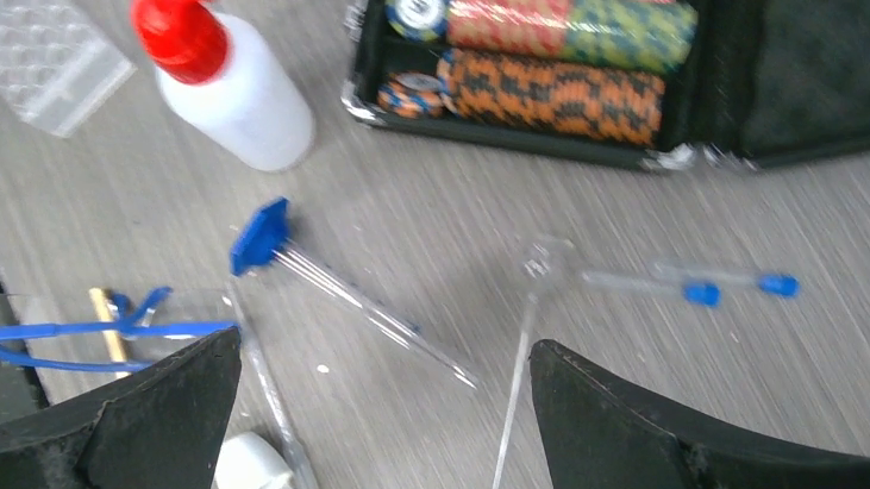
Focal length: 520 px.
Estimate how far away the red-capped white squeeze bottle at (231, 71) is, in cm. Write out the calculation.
True size ≈ 5.6 cm
Edge pixels: (174, 110), (268, 46)
Apparent size = √((268 − 174)² + (110 − 46)²) = 114 px
Depth = focal length × true size / apparent size = 520 × 5.6 / 114 = 25.5 cm
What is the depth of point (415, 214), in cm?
34.2
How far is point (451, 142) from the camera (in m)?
0.340
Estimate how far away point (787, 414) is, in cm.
31.2
